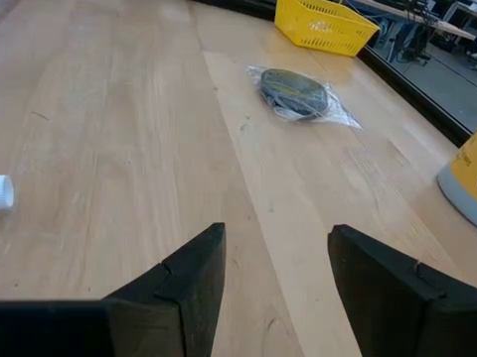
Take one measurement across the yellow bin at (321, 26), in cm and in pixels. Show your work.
Physical size ≈ 16.4 cm
Opposite edges: (276, 16), (372, 35)
Apparent size = sqrt((372 - 276)^2 + (35 - 16)^2) = 98 px
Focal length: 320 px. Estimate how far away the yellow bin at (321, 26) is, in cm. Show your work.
Depth = focal length * physical size / apparent size = 320 * 16.4 / 98 = 53.6 cm
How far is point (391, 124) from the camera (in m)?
0.390
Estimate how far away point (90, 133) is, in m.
0.215
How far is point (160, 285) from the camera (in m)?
0.064
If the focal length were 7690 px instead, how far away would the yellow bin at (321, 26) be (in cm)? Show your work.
Depth = focal length * physical size / apparent size = 7690 * 16.4 / 98 = 1286.9 cm
